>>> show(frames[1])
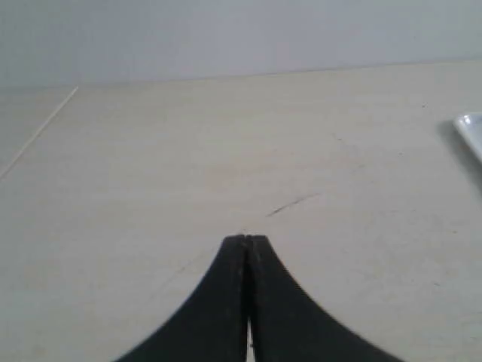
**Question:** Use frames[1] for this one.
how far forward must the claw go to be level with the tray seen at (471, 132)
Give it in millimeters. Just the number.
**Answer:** 331

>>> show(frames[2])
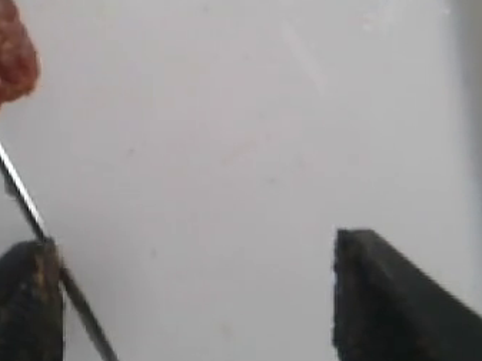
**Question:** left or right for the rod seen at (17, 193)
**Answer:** left

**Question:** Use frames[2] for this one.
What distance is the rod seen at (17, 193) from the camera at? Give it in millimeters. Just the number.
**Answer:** 133

